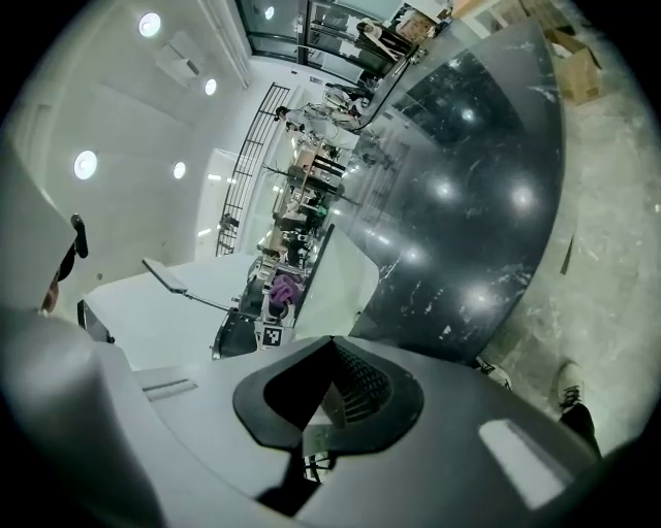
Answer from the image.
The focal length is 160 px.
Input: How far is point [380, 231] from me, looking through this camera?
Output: Around 16.9 cm.
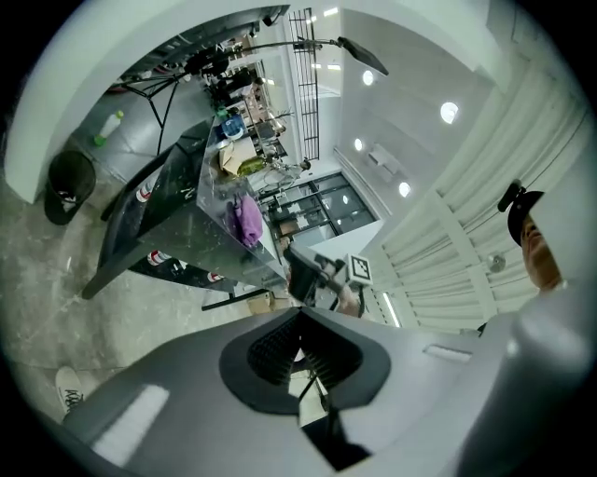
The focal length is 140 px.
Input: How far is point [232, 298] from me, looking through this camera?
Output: Around 106.9 cm.
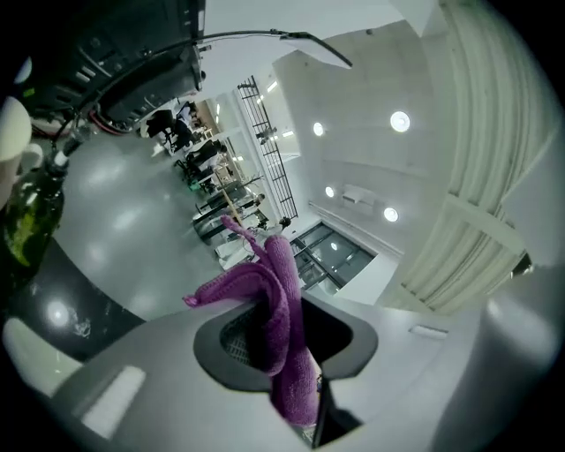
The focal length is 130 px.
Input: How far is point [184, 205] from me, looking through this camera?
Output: Around 215.4 cm.
